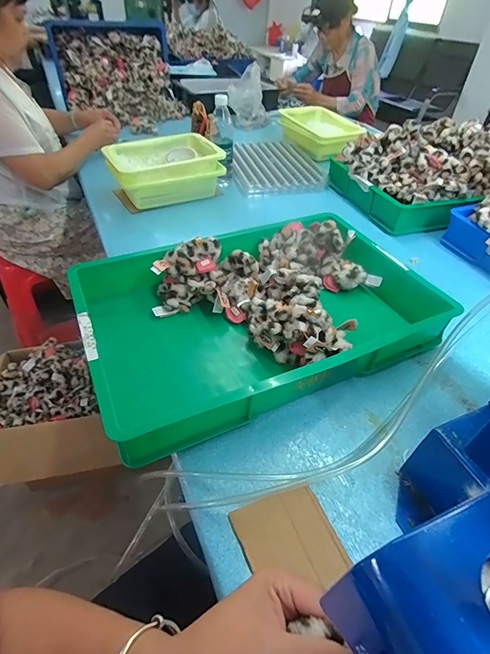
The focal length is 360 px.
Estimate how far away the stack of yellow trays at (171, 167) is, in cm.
97.7
